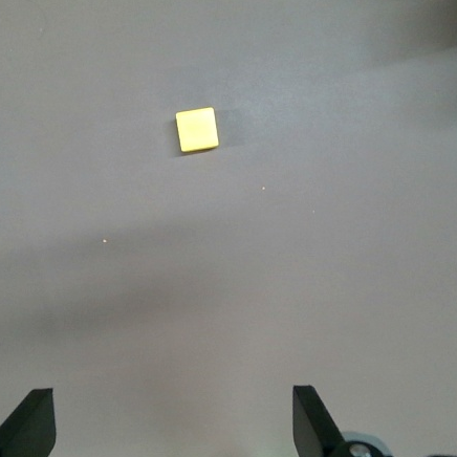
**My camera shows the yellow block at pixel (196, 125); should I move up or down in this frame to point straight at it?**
Should be up.

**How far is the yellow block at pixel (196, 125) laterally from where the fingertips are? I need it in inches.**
Close to 0.4 inches right.

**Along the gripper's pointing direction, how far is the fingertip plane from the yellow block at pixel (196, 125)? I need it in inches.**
15.2 inches more.

